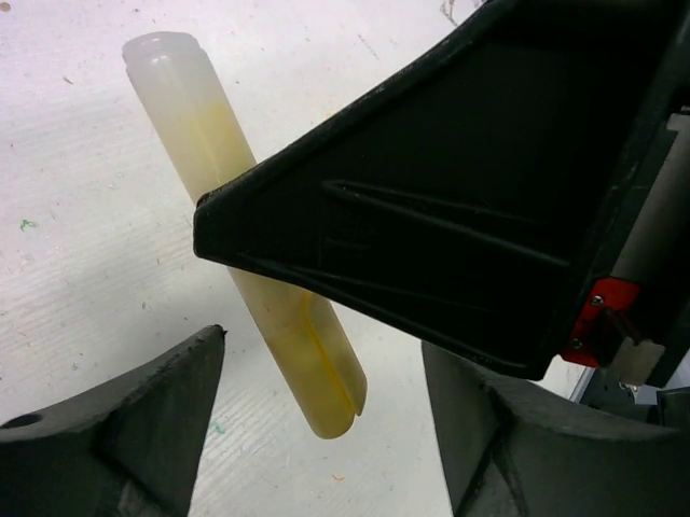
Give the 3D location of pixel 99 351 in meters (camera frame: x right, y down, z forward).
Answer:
(-0.132, 0.047, 0.218)

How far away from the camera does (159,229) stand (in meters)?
0.250

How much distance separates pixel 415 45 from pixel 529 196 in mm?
432

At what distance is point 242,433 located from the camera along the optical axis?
251 millimetres

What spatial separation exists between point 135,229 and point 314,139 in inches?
7.85

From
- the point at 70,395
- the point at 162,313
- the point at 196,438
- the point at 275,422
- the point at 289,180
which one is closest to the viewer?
the point at 289,180

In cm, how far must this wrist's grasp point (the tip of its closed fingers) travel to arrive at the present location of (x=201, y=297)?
13.6

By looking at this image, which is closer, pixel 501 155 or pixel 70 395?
pixel 501 155

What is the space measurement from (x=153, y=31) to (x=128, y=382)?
10.68 inches

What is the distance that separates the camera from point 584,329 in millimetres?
80

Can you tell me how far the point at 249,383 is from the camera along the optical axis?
260mm

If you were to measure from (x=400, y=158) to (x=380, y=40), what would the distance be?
1.276 ft

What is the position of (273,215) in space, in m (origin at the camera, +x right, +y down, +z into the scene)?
(-0.017, -0.010, 0.091)

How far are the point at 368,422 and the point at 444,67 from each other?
0.910 ft

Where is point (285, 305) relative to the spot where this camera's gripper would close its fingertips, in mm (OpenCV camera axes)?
(-9, -13, -37)

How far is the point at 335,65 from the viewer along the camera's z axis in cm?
36.8

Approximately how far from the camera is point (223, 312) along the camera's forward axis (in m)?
0.261

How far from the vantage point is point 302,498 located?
26.2cm

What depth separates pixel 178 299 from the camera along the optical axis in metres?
0.247

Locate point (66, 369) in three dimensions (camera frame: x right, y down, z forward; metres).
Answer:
(-0.143, 0.054, 0.208)

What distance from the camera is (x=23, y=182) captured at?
0.216 meters

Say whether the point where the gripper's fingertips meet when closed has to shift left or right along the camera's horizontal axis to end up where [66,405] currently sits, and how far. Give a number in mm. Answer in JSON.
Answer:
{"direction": "left", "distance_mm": 47}

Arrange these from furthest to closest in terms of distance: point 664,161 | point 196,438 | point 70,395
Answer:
point 70,395, point 196,438, point 664,161

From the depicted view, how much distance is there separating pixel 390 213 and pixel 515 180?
2.3cm

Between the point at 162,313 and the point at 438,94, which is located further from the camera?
the point at 162,313

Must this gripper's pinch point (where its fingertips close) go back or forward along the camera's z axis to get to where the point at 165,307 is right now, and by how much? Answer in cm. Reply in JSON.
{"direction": "forward", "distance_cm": 9.4}
